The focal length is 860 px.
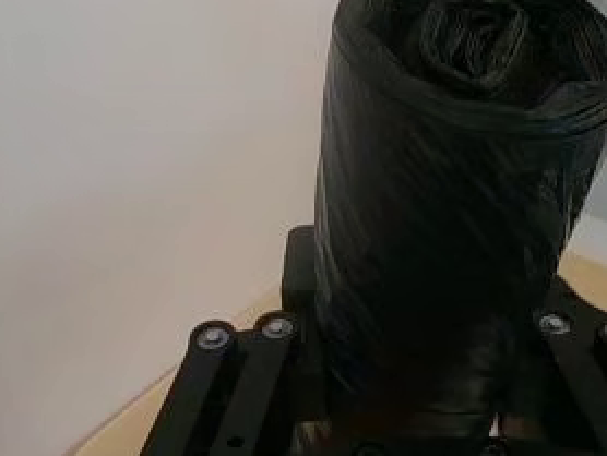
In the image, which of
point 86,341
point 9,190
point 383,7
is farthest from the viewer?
point 86,341

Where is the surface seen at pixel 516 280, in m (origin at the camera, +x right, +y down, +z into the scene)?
(0.034, 0.008, 0.137)

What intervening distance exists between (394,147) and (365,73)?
0.011 m

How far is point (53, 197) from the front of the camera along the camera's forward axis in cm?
30.0

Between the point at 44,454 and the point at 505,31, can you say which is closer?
the point at 505,31

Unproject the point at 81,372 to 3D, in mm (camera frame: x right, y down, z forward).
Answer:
(-87, 57, 356)

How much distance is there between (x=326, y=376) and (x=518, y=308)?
3.6 centimetres

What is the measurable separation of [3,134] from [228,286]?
0.634 feet

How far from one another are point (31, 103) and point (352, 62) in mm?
179

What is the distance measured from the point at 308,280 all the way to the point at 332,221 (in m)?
0.020

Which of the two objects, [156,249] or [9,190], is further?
[156,249]

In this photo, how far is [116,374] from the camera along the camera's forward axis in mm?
380

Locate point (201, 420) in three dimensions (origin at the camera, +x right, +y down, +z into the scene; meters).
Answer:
(-0.016, 0.030, 0.141)

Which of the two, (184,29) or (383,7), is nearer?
(383,7)

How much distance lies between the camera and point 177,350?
1.384 feet

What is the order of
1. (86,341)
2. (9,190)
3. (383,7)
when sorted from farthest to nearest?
1. (86,341)
2. (9,190)
3. (383,7)

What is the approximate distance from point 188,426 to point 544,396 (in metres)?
0.060

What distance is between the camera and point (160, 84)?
32.8 centimetres

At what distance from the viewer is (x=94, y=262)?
335mm

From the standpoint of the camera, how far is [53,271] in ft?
1.036

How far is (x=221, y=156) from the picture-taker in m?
0.390

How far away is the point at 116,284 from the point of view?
1.162ft

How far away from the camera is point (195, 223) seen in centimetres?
39.1
